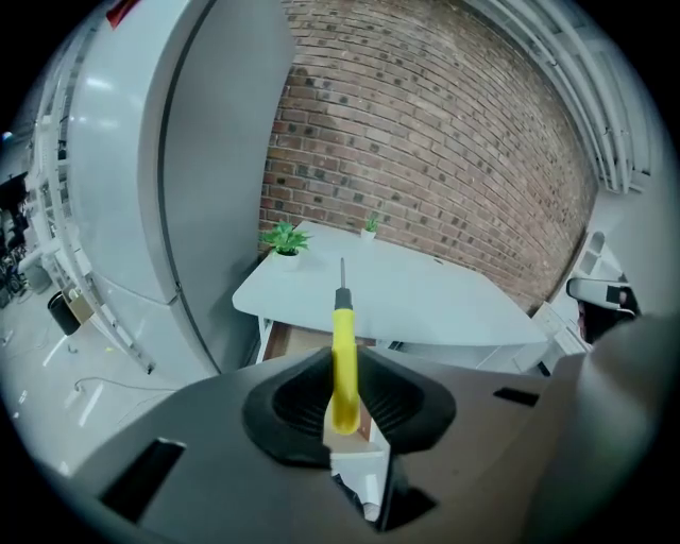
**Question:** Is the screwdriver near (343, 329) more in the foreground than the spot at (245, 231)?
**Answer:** Yes.

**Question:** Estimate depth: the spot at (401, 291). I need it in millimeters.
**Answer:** 412 millimeters.

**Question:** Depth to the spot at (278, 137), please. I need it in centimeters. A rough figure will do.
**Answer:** 55 centimeters.

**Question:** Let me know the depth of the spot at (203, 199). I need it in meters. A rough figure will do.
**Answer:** 0.29 meters.

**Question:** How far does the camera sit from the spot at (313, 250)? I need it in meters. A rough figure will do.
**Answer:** 0.49 meters.

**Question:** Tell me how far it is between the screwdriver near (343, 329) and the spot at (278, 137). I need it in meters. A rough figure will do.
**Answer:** 0.81 meters.

